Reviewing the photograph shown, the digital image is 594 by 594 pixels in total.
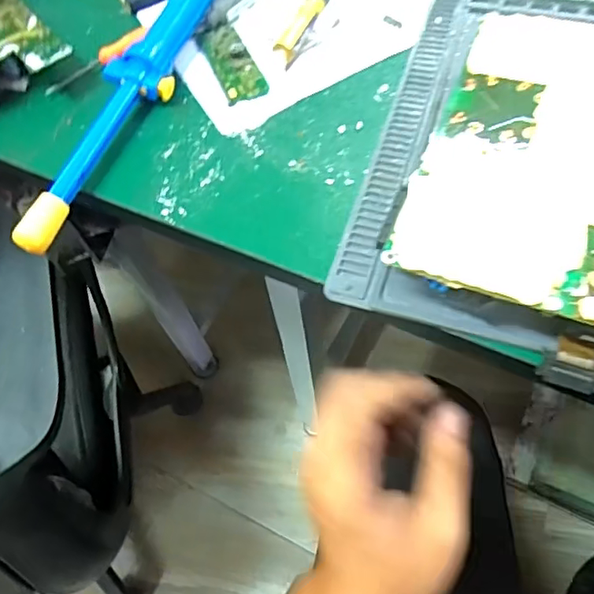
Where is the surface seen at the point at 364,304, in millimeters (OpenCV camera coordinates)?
(36, 4, 291)

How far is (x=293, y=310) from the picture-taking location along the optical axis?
1.991 feet

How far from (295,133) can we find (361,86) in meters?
0.064

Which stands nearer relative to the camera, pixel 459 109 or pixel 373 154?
pixel 459 109

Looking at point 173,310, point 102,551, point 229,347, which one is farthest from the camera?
point 229,347

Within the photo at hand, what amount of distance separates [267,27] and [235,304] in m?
0.679

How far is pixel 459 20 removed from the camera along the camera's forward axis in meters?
0.402

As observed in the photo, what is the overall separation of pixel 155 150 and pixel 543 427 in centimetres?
83.6

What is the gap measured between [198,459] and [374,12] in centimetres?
88.3

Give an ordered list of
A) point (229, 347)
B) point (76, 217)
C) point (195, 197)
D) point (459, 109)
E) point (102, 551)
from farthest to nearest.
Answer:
point (229, 347)
point (102, 551)
point (76, 217)
point (195, 197)
point (459, 109)

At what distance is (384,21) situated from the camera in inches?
16.30

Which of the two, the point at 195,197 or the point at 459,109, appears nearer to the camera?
the point at 459,109

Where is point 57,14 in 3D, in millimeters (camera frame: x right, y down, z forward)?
(-203, -239, 458)

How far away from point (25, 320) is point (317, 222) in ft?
0.920

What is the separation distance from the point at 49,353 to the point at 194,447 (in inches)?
26.67

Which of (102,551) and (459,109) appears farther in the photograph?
(102,551)

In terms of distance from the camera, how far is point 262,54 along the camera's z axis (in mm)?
404

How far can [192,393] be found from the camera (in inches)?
41.85

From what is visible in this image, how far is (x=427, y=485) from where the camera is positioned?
25.1 centimetres

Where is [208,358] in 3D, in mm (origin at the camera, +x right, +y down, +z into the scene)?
(-172, 120, 1047)

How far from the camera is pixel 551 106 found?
303 mm

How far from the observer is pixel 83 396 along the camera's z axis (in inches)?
24.27

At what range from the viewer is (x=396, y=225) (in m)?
0.270
